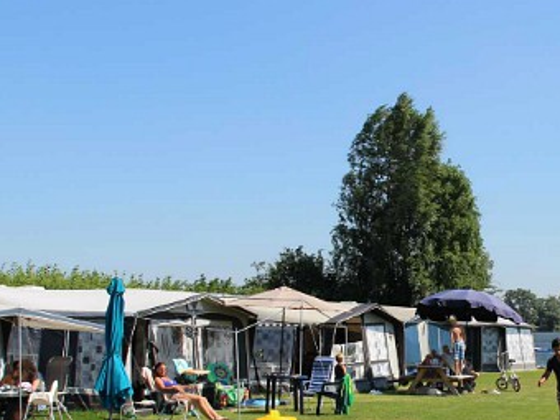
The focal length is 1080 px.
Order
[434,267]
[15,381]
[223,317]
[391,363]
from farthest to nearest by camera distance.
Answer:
1. [434,267]
2. [391,363]
3. [223,317]
4. [15,381]

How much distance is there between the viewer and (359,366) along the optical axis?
27990mm

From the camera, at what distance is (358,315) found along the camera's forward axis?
87.4 feet

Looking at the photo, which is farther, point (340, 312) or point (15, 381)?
point (340, 312)

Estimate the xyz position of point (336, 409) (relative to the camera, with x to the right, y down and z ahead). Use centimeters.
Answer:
(107, 375, 2022)

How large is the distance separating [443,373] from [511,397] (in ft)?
6.63

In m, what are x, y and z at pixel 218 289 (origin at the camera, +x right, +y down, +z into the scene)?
(-2.10, 2.69, 36.66)

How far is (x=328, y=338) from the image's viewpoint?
28706 mm

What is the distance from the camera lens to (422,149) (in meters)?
51.1

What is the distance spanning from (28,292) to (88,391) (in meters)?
2.72

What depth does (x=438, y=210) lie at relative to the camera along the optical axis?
165 feet

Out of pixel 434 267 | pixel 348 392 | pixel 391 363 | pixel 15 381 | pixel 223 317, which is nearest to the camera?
pixel 15 381

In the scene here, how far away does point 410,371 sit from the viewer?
3185 centimetres

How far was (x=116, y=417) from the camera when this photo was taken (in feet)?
63.5

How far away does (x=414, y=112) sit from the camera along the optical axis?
51.8 meters

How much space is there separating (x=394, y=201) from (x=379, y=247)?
2281 mm

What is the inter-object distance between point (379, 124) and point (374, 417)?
33859mm

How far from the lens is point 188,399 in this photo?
18.5 meters

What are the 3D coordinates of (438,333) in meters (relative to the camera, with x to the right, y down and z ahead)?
(5.06, 3.94, 34.44)

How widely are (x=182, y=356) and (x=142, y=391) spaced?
217 centimetres

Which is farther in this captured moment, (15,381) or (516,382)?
(516,382)

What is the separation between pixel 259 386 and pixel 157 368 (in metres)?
6.69

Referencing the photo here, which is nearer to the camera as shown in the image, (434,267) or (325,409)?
(325,409)
